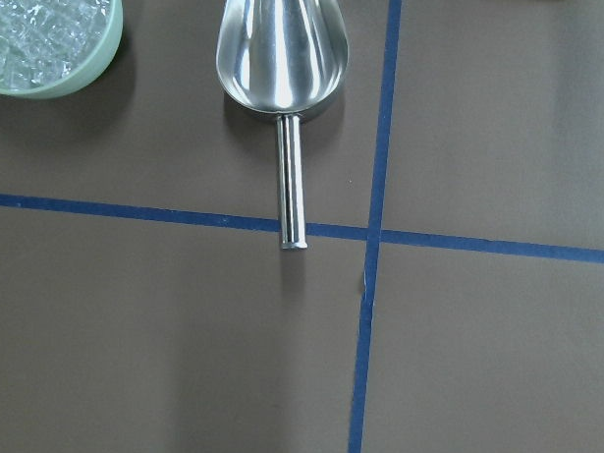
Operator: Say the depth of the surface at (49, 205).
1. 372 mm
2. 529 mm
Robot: 1.
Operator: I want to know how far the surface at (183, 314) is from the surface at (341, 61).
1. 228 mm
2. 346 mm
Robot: 1.
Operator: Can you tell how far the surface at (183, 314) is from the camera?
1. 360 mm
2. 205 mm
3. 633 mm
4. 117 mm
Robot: 1.
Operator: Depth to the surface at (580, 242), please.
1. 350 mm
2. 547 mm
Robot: 1.
